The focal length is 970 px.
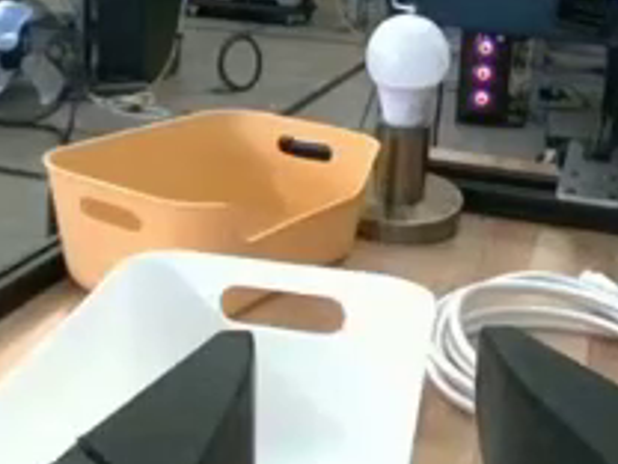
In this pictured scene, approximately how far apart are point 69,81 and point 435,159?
287.4 cm

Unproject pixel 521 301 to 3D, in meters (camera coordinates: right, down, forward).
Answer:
(0.119, 0.039, 0.545)

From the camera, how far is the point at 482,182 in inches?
29.23

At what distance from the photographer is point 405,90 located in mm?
652

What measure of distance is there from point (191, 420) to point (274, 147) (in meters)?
0.615

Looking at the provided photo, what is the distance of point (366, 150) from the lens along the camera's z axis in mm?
659

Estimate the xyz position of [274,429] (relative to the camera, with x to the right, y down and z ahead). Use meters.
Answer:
(-0.013, 0.076, 0.374)

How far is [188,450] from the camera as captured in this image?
7.5 cm

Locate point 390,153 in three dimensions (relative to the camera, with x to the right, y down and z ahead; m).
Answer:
(0.056, -0.055, 0.668)

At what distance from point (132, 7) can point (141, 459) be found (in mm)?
3490

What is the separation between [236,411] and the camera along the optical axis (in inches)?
3.38

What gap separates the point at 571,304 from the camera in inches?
21.30

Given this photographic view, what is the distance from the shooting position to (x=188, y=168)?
2.224ft

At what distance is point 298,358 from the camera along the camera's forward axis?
0.408 m

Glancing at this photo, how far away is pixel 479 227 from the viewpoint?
700 millimetres

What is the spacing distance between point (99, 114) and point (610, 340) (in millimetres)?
3096
